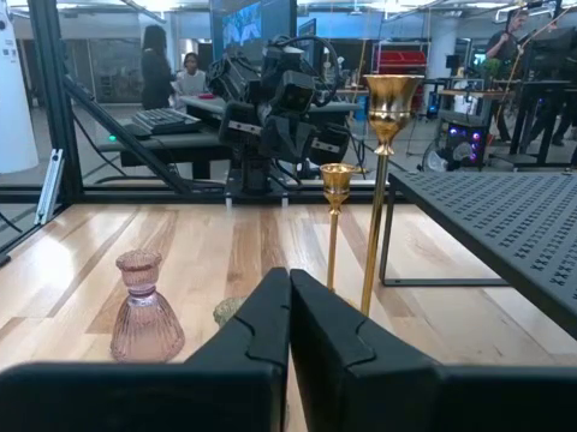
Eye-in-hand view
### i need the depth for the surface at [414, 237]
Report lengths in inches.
24.3 in

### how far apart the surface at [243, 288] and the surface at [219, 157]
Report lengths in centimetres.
63.7 cm

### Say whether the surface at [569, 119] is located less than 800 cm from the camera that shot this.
yes

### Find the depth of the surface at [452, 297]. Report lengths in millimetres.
458 mm

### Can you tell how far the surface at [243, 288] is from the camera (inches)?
17.9 in

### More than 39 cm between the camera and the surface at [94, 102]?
yes

